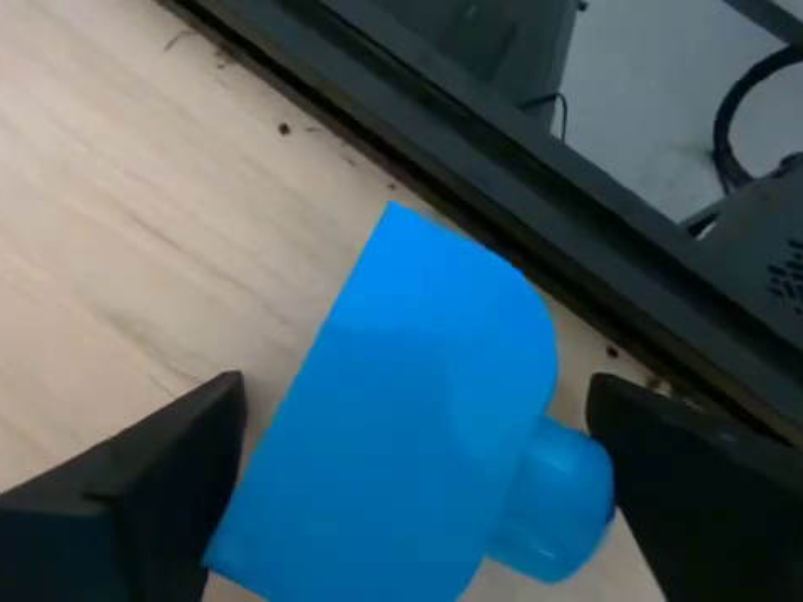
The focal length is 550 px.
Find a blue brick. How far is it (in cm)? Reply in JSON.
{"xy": [415, 385], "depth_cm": 7.1}
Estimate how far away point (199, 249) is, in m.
0.107
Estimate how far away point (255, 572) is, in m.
0.067
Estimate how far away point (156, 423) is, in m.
0.081
